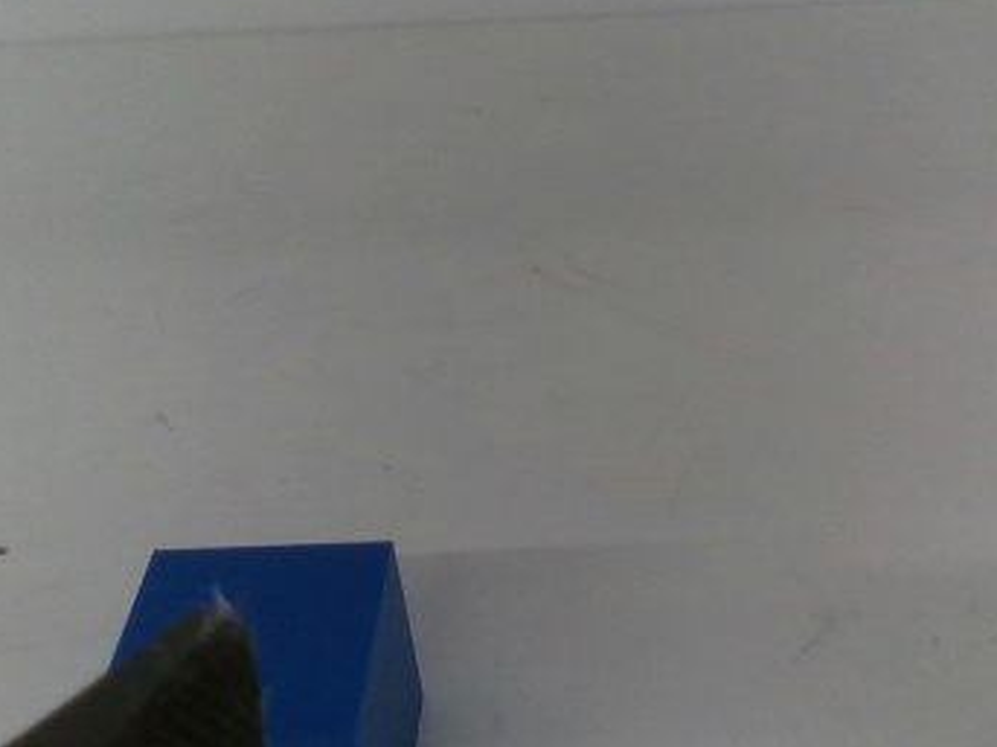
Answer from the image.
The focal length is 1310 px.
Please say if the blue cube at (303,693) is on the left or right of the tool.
left
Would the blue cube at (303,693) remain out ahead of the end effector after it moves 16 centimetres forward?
no
